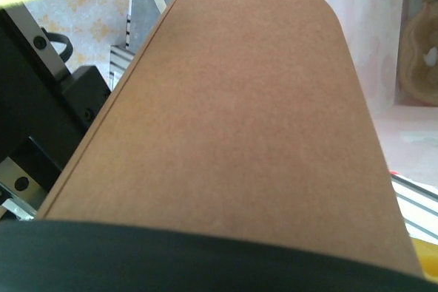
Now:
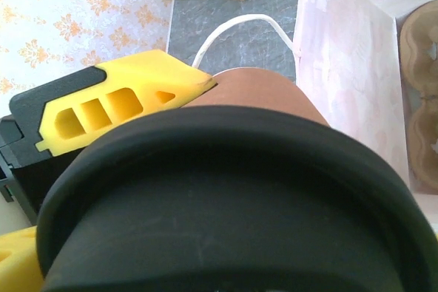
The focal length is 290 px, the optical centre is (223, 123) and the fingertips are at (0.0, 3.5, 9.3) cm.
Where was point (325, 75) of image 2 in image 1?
out of view
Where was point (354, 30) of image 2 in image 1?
out of view
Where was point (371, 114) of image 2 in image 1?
[367, 15]
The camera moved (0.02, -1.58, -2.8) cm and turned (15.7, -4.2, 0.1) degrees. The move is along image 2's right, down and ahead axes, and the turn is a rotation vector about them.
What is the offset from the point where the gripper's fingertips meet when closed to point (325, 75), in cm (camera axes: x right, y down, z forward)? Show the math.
In image 1: out of view, so can't triangulate
Estimated depth ≈ 24.0 cm
Right of the camera = (x − centre x) × depth / focal length = (325 − 223) × 24.0 / 290 = 8.4 cm
Down from the camera = (y − centre y) × depth / focal length = (75 − 123) × 24.0 / 290 = -4.0 cm
From the fingertips = (right, down, depth) − fingertips = (8.4, -4.0, 24.0) − (0.0, 3.5, 9.3) = (8.4, -7.5, 14.7) cm
Would the fingertips close on that exact spot? no
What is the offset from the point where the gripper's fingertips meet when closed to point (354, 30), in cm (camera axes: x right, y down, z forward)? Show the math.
In image 1: out of view, so can't triangulate
Estimated depth ≈ 27.1 cm
Right of the camera ≈ 12.4 cm
Down from the camera ≈ -8.8 cm
From the fingertips = (right, down, depth) − fingertips = (12.4, -8.8, 27.1) − (0.0, 3.5, 9.3) = (12.4, -12.3, 17.8) cm
Would the fingertips close on that exact spot? no
